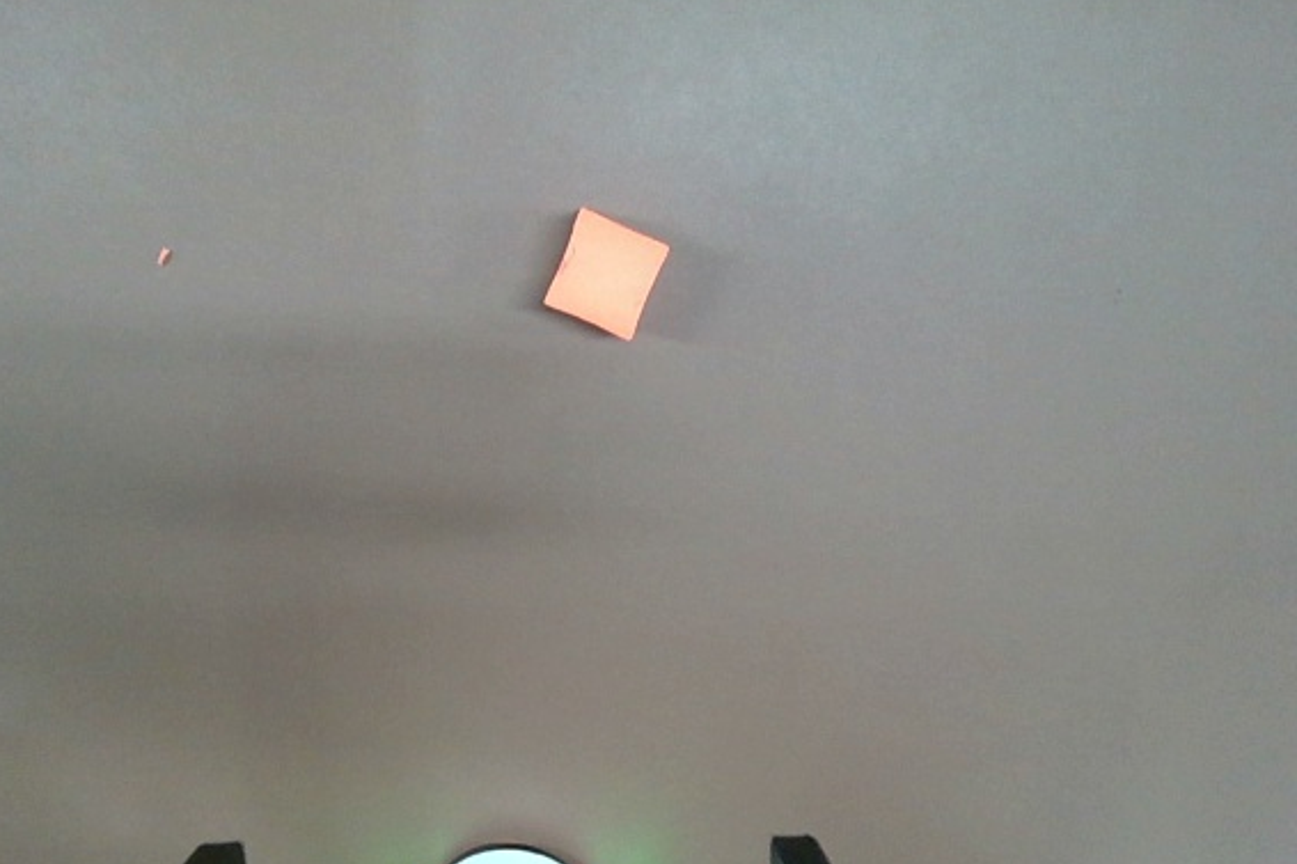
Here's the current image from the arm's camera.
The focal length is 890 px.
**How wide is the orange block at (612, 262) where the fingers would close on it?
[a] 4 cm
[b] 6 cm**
[b] 6 cm

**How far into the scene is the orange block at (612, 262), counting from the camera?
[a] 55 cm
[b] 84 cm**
[a] 55 cm

